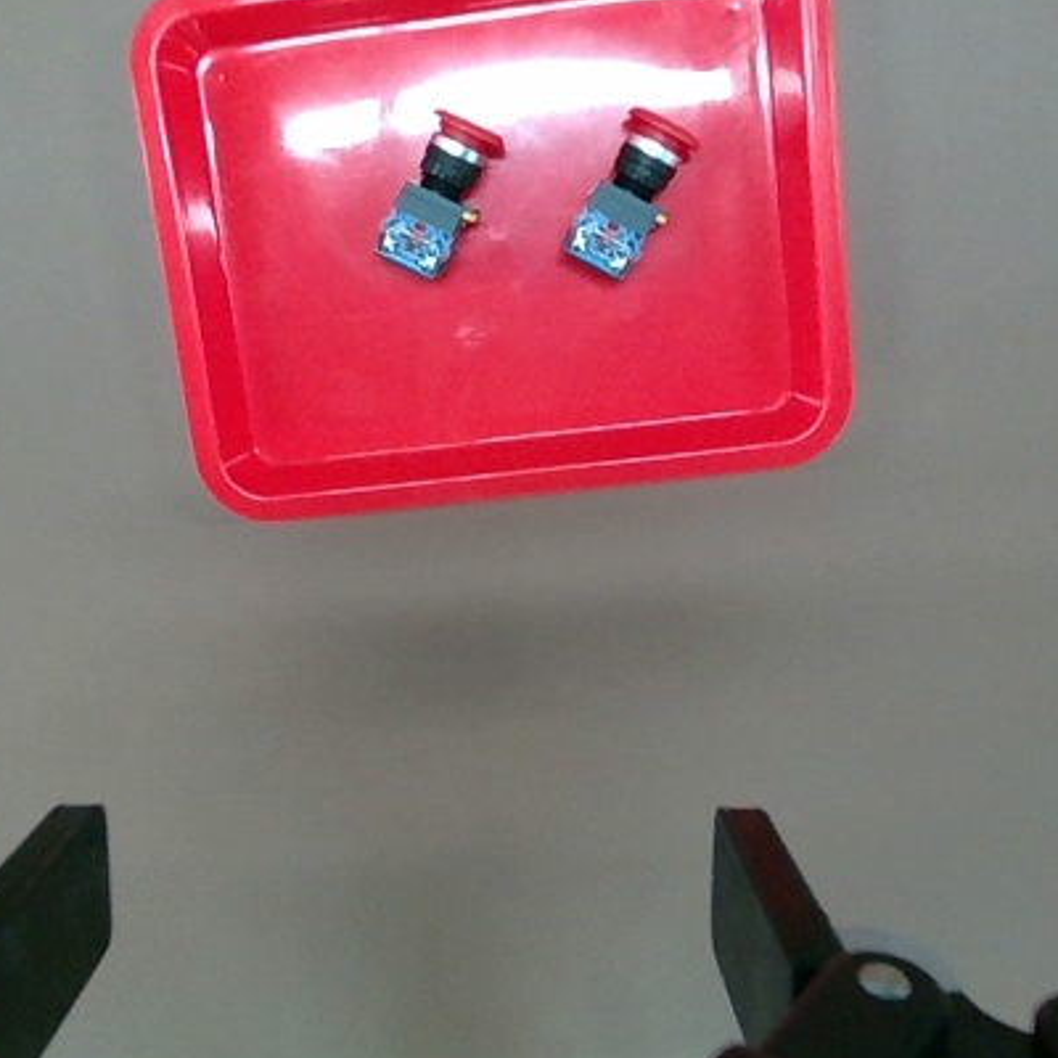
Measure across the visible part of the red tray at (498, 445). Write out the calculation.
Real span ~ 32.9 cm
Opposite edges: (164, 266), (841, 178)
Span in pixels = sqrt((841 - 164)**2 + (266 - 178)**2) = 683 px
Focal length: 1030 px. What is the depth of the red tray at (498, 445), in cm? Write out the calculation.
Distance = focal length * real span / span in pixels = 1030 * 32.9 / 683 = 49.6 cm
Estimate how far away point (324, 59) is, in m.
0.510
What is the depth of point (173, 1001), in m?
0.611
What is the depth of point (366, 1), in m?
0.487
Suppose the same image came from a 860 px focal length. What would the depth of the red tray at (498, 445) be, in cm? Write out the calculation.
Distance = focal length * real span / span in pixels = 860 * 32.9 / 683 = 41.4 cm
